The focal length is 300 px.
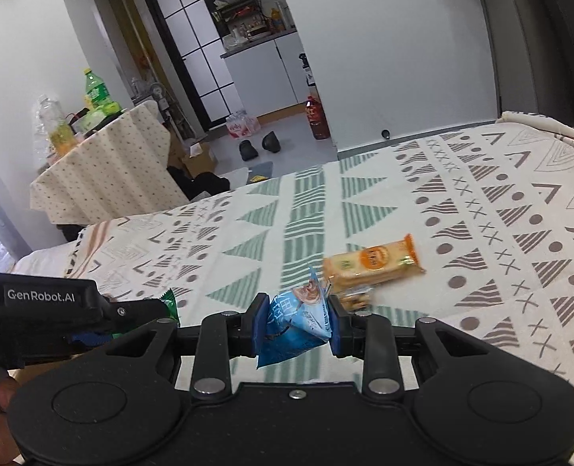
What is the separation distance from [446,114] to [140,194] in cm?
140.5

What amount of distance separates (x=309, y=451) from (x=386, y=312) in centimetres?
23.5

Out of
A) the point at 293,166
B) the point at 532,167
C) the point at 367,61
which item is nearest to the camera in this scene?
the point at 532,167

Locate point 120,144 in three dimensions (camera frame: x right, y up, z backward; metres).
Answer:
(-0.517, 0.269, -0.785)

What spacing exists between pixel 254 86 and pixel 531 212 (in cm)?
256.8

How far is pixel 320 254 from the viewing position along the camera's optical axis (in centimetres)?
35.5

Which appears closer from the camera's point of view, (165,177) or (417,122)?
(165,177)

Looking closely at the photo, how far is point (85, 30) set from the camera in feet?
3.808

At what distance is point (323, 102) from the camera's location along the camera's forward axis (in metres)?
1.373

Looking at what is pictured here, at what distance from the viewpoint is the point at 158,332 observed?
0.081 m

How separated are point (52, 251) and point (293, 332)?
3.568 ft

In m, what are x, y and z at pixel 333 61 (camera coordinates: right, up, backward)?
(0.212, 0.803, -1.215)

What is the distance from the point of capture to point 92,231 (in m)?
0.693

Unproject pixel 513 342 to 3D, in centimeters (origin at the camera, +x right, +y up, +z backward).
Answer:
(18.1, -9.0, -17.6)

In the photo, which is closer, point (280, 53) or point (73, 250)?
point (73, 250)

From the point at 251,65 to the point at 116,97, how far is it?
127.3 centimetres

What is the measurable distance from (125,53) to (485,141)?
11.354 feet

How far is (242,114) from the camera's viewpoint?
2432 millimetres

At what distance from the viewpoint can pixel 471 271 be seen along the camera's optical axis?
0.246 metres

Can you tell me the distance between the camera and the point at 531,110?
0.862 metres

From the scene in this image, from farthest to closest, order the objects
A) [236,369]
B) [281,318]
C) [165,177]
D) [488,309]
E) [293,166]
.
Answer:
[293,166]
[165,177]
[236,369]
[488,309]
[281,318]

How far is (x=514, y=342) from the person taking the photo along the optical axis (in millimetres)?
175

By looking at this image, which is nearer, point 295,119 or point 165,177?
point 165,177
